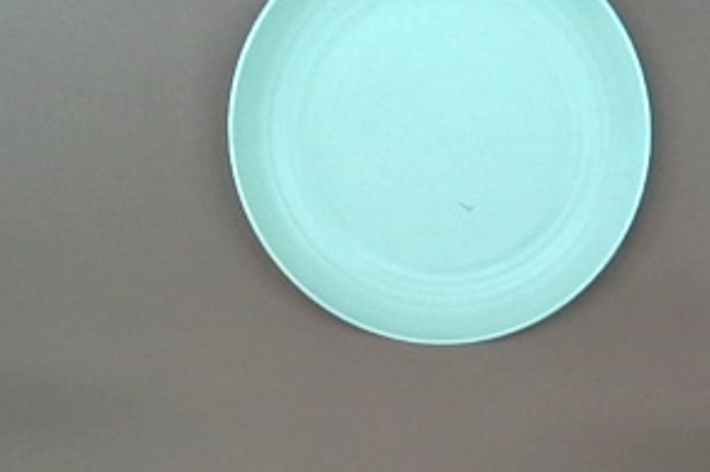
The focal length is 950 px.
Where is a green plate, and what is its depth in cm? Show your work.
Pixel: (439, 130)
Endpoints: (228, 129), (652, 129)
Size in the image = 652 - 228 = 424 px
Physical size ≈ 22.6 cm
Depth = focal length * physical size / size in the image = 950 * 22.6 / 424 = 50.6 cm
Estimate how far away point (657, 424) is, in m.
0.569
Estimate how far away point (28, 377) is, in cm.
56.4
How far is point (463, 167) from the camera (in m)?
0.525
